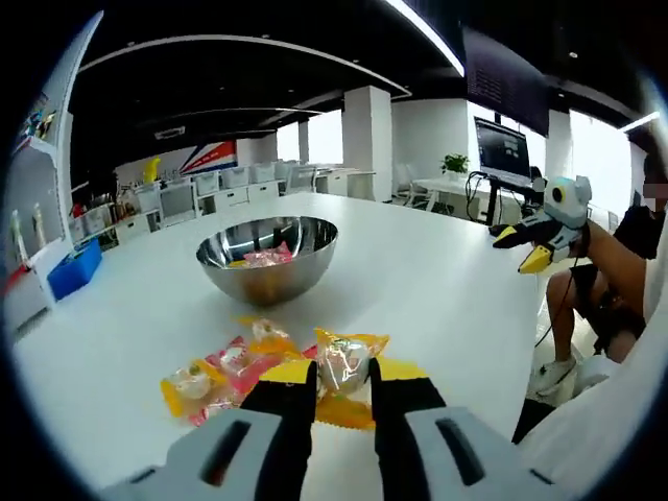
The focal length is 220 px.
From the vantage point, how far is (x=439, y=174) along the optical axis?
13.876 feet

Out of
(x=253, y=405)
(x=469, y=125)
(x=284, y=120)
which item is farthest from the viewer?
(x=284, y=120)

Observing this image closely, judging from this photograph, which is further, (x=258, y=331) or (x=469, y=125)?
(x=469, y=125)

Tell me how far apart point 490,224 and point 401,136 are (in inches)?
178.27

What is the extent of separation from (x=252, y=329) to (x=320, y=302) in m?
0.110

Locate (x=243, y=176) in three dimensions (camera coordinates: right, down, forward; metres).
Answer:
(-1.107, -0.867, 2.191)

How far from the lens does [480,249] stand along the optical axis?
1.465 ft

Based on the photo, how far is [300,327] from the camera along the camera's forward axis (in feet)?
0.829

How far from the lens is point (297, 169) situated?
8.411ft

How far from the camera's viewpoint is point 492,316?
0.241 meters

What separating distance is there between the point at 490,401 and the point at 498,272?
285mm

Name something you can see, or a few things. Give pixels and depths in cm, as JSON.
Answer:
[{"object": "steel bowl", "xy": [266, 282], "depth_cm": 21.6}, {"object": "white table", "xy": [437, 282], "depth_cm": 33.3}, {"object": "yellow-wrapped marshmallow", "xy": [344, 355], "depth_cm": 10.4}, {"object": "monitor", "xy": [503, 146], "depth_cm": 66.8}, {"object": "pink marshmallow packet", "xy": [269, 254], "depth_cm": 29.1}]

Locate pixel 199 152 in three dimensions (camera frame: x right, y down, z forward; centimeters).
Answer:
(-466.8, -331.8, 554.4)

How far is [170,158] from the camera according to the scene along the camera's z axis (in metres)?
5.072

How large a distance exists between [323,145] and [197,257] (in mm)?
5644

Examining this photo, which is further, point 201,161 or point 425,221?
point 201,161

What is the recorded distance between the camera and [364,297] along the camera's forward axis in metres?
0.306

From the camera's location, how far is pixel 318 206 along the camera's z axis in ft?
2.970
